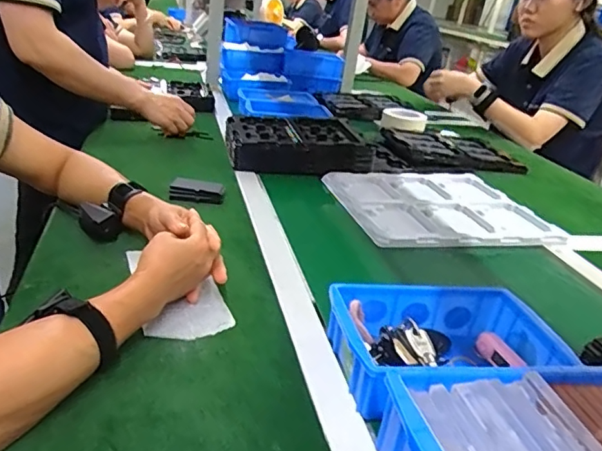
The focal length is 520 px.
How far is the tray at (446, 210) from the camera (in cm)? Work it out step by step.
Edge pixels: (323, 178), (567, 236)
True size ≈ 43.8 cm
Size in the image = √((567 - 323)² + (236 - 178)²) = 251 px
Depth = focal length × true size / size in the image = 520 × 43.8 / 251 = 90.7 cm
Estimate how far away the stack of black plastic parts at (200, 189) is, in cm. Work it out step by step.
Edge pixels: (169, 188), (224, 194)
True size ≈ 9.3 cm
Size in the image = √((224 - 169)² + (194 - 188)²) = 55 px
Depth = focal length × true size / size in the image = 520 × 9.3 / 55 = 87.9 cm
